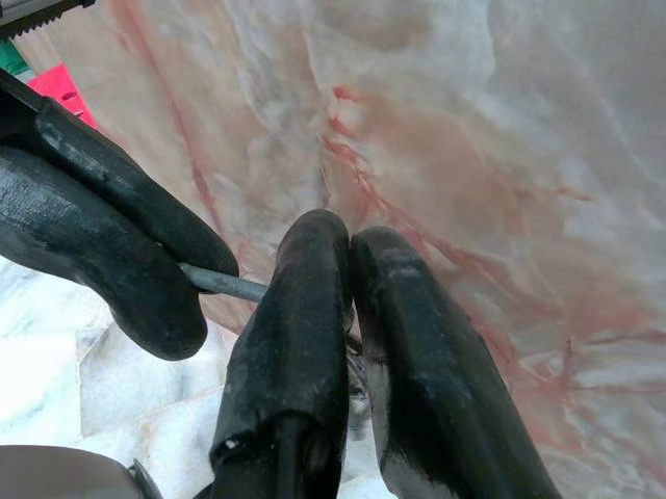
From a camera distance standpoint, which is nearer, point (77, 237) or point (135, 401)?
point (77, 237)

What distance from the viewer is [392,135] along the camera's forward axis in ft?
0.791

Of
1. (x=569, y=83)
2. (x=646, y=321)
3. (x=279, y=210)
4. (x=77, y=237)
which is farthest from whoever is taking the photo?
(x=279, y=210)

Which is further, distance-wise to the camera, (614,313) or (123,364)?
(123,364)

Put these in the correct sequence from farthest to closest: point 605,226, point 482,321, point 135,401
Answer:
point 135,401
point 482,321
point 605,226

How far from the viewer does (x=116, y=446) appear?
84.3 centimetres

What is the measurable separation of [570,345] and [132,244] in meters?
0.272

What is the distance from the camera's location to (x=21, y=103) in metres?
0.103

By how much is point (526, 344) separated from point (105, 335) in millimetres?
1017

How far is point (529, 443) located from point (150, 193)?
0.327ft

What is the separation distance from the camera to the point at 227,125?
0.323 metres

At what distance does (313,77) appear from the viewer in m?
0.245

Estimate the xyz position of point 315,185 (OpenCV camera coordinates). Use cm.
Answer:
(-1.1, -4.4, 31.1)

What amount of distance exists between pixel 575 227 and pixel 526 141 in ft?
0.175

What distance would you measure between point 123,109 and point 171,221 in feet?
1.146

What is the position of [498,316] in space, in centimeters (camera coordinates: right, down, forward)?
(11.8, 5.0, 29.1)

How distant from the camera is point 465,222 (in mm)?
253

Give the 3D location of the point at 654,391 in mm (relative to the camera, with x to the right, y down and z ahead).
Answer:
(199, 90, 257)

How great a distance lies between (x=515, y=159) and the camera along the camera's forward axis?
0.208 meters

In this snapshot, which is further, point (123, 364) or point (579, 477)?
point (123, 364)

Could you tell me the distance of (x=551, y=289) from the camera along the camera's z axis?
24.9cm

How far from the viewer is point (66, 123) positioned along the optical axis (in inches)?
4.19

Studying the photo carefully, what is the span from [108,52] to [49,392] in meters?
0.889
